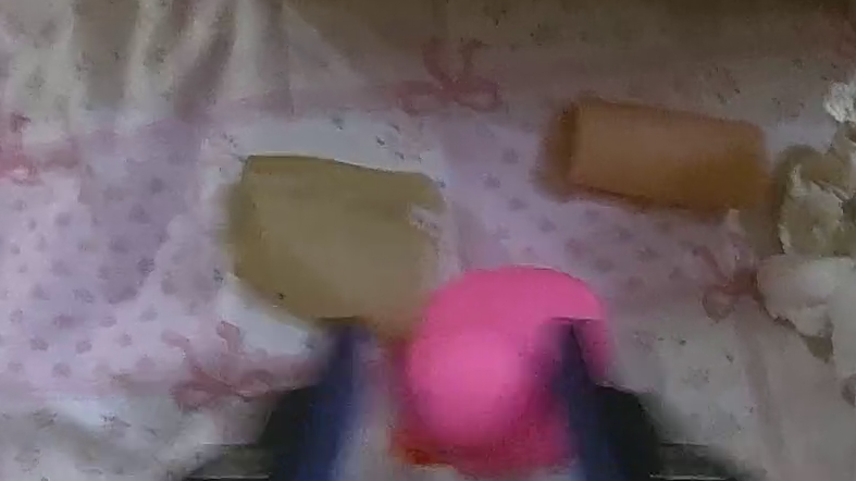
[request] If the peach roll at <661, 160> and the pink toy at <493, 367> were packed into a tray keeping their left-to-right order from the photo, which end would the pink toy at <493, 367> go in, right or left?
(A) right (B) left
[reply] (B)
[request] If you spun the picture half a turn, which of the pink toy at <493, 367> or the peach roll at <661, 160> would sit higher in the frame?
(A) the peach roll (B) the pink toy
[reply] (B)
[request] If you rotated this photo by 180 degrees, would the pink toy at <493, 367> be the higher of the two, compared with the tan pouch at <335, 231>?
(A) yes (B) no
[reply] (A)
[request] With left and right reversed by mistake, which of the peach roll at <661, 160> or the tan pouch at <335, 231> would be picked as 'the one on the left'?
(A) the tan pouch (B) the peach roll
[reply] (B)
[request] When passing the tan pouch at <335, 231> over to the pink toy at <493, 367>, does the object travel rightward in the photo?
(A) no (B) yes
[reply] (B)
